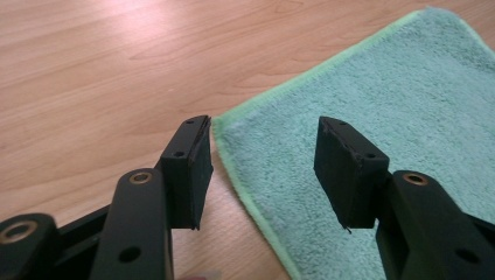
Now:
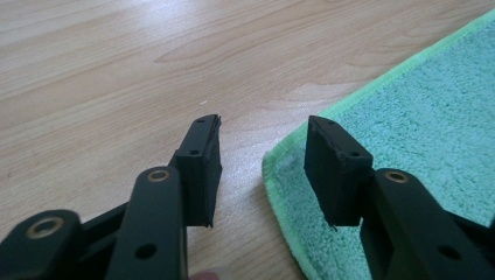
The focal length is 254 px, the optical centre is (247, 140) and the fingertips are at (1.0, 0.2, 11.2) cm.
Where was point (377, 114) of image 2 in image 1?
[313, 96]
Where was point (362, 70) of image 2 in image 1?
[303, 64]
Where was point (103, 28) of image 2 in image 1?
[86, 33]
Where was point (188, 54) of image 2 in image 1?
[158, 53]
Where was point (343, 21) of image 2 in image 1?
[289, 27]
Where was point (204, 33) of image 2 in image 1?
[172, 37]
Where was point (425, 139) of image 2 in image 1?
[350, 113]
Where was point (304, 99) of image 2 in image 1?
[253, 86]
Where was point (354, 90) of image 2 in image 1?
[293, 77]
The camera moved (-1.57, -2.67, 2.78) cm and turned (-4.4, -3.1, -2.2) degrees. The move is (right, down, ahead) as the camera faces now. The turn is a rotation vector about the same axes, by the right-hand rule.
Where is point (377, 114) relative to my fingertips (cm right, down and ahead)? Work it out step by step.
In image 1: (313, 96)
Lens distortion: small
Corrected for the turn = (313, 96) rotated by (4.4, 3.1, 2.2) degrees = (331, 78)
Parallax in x = 331 - 377 = -46 px
Pixels from centre = 331 - 247 = 84 px
Depth = (focal length * move right - pixels from centre * move ahead) / parallax = (254 * (-1.57) - 84 * 2.78) / (-46) = (-398.78 - 233.52) / (-46) = -632.3 / (-46) = 13.7 cm
Right of the camera = (x - centre x) * depth / focal length = (377 - 247) * 13.7 / 254 = 7.0 cm
Down from the camera = (y - centre y) * depth / focal length = (114 - 140) * 13.7 / 254 = -1.4 cm
From the fingertips = (right, down, depth) - fingertips = (7.0, -1.4, 13.7) - (1.0, 0.2, 11.2) = (6.0, -1.6, 2.5) cm
Is that point where the fingertips would close? no
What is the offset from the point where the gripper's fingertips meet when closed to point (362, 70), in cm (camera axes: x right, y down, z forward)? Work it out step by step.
In image 1: (303, 64)
Lens distortion: small
Corrected for the turn = (303, 64) rotated by (4.4, 3.1, 2.2) degrees = (323, 44)
Parallax in x = 323 - 362 = -39 px
Pixels from centre = 323 - 247 = 76 px
Depth = (focal length * move right - pixels from centre * move ahead) / parallax = (254 * (-1.57) - 76 * 2.78) / (-39) = (-398.78 - 211.28) / (-39) = -610.06 / (-39) = 15.6 cm
Right of the camera = (x - centre x) * depth / focal length = (362 - 247) * 15.6 / 254 = 7.1 cm
Down from the camera = (y - centre y) * depth / focal length = (70 - 140) * 15.6 / 254 = -4.3 cm
From the fingertips = (right, down, depth) - fingertips = (7.1, -4.3, 15.6) - (1.0, 0.2, 11.2) = (6.1, -4.5, 4.4) cm
Is that point where the fingertips would close? no
